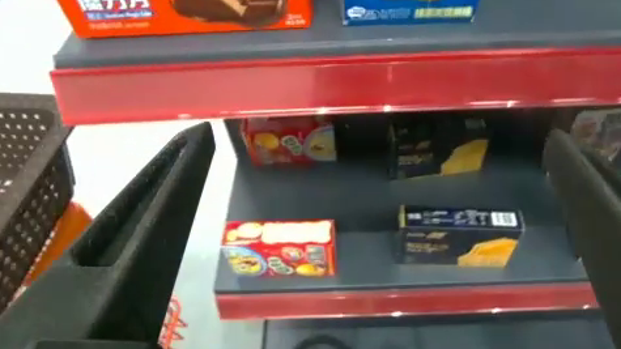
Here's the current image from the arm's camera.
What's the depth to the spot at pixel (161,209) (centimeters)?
About 9.6 cm
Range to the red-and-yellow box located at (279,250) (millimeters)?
About 586 mm
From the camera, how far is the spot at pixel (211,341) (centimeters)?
About 101.5 cm
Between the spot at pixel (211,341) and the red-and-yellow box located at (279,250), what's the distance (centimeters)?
About 54.5 cm
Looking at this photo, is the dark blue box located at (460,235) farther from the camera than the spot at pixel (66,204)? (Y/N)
Y
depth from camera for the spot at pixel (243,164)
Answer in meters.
About 0.763 m
